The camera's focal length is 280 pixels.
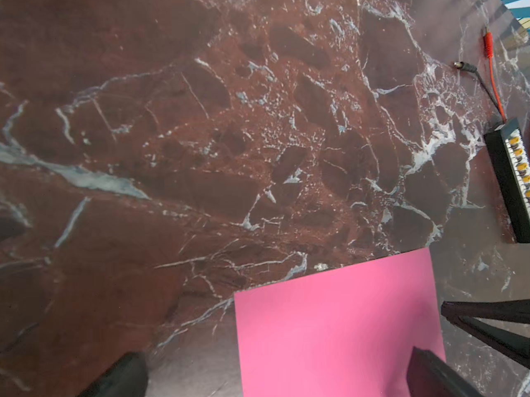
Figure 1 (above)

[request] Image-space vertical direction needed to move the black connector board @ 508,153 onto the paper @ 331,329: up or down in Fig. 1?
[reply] down
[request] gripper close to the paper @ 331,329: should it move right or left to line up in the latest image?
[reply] right
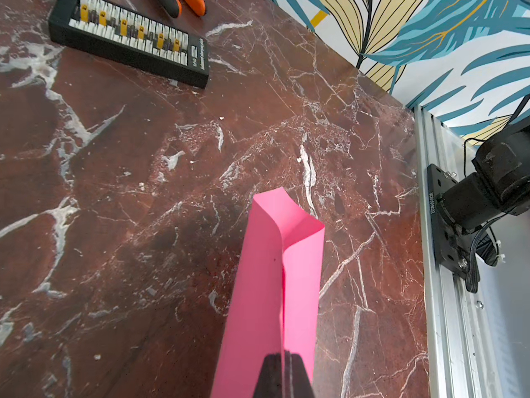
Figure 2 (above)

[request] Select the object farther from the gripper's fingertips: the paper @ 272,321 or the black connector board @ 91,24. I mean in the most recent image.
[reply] the black connector board
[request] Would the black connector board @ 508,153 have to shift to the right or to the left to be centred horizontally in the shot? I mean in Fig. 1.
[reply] left
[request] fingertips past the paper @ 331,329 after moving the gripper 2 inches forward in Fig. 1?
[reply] no
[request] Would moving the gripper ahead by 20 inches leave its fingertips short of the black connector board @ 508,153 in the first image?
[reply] no
